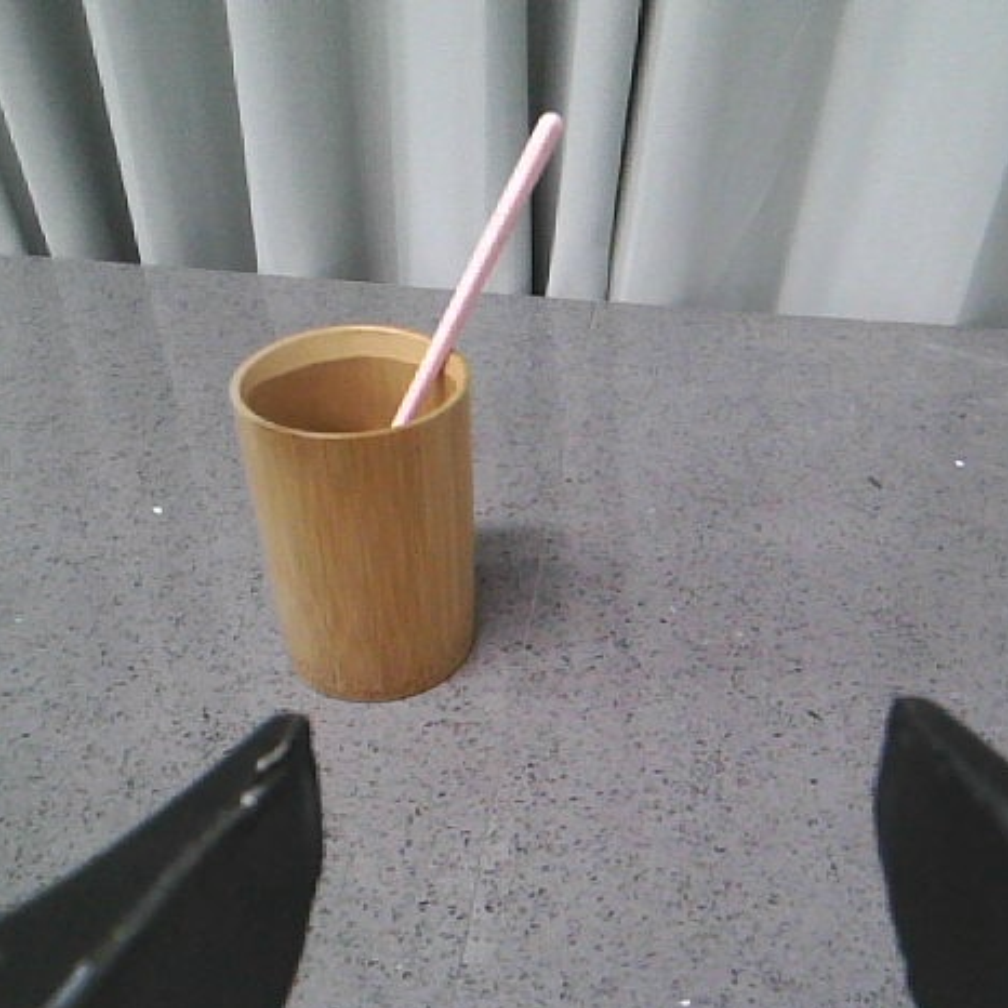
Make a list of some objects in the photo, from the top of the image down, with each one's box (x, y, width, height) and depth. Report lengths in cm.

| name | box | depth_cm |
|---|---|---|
| pink straw | [392, 112, 170, 316] | 37.5 |
| brown cup | [229, 327, 245, 374] | 37.0 |

